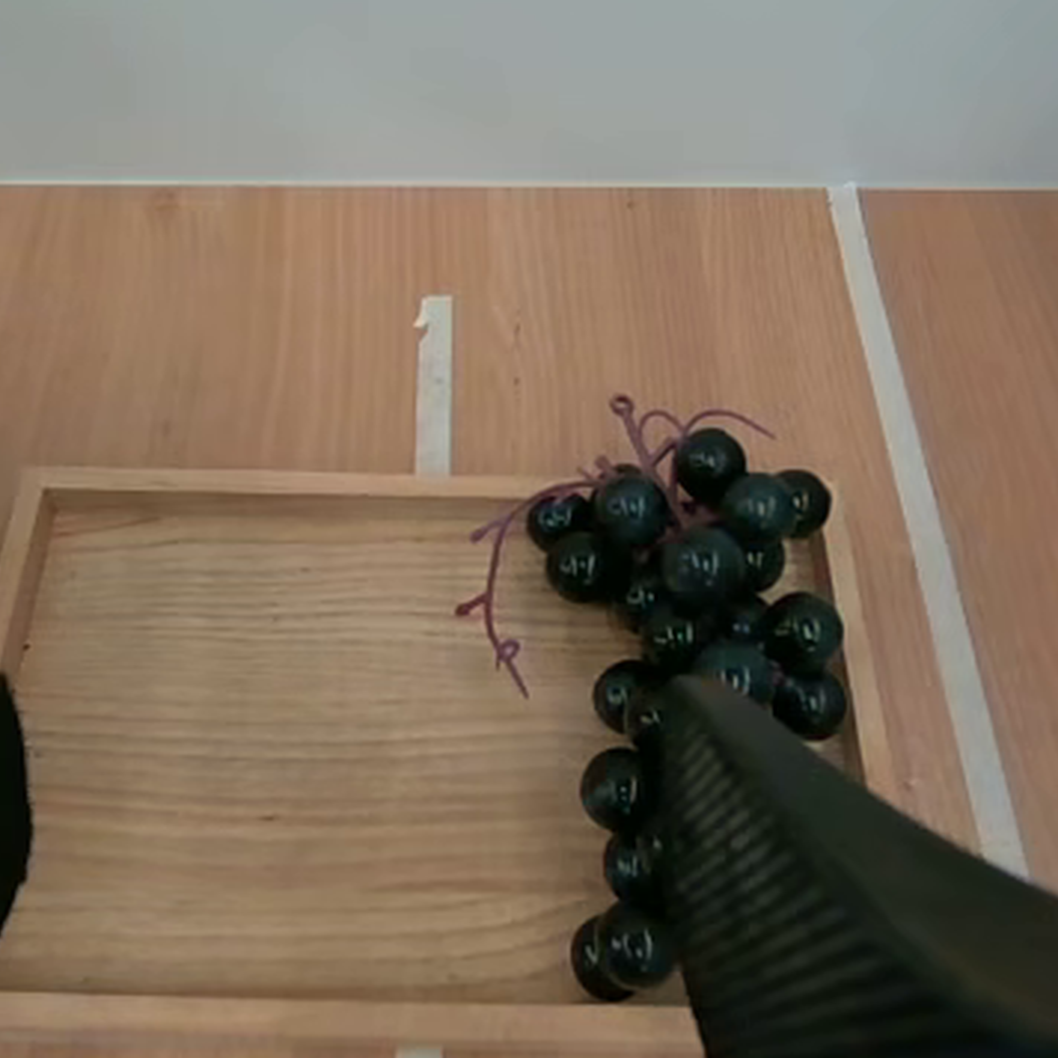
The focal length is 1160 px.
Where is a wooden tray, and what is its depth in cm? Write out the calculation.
Pixel: (316, 830)
Edge pixels: (328, 1040), (341, 475)
Apparent size = sqrt((341 - 328)^2 + (1040 - 475)^2) = 565 px
True size: about 15.8 cm
Distance from the camera = focal length * true size / apparent size = 1160 * 15.8 / 565 = 32.4 cm
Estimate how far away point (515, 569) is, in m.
0.364
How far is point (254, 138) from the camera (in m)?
0.450
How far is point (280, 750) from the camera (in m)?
0.333
